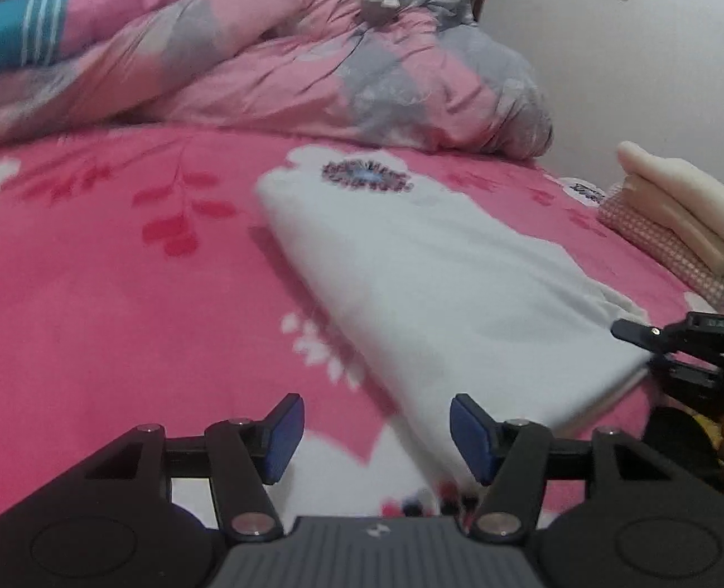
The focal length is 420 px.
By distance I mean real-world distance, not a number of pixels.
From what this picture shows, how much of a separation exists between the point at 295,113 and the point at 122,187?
0.33 m

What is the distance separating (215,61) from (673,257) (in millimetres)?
828

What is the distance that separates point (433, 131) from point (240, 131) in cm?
34.0

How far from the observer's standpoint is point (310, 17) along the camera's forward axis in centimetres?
75.1

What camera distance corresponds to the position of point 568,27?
136.7 centimetres

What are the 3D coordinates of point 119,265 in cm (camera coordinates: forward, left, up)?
(27.1, 18.0, 2.2)

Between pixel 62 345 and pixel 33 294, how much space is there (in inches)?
2.53

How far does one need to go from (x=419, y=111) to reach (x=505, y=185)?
0.20m

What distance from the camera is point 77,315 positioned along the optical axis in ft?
0.71

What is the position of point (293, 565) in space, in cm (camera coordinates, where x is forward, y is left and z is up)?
(5.1, 1.0, -3.9)

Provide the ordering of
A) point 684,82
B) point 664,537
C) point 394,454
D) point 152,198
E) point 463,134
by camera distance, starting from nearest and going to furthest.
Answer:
point 664,537
point 394,454
point 152,198
point 463,134
point 684,82

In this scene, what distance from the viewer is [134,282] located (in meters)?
0.26

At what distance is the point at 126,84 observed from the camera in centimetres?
52.4

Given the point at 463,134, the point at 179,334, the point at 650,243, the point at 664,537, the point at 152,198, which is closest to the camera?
the point at 664,537

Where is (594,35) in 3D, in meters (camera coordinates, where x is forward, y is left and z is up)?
(1.272, -0.946, 1.080)

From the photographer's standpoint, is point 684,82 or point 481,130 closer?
point 481,130

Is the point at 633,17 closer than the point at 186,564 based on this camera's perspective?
No

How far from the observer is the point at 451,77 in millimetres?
722

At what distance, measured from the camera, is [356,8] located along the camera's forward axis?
80.1 cm

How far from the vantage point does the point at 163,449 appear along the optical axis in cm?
8.1

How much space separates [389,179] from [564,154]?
1308mm

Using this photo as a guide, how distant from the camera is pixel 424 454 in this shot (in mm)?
191

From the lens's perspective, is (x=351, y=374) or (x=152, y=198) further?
(x=152, y=198)
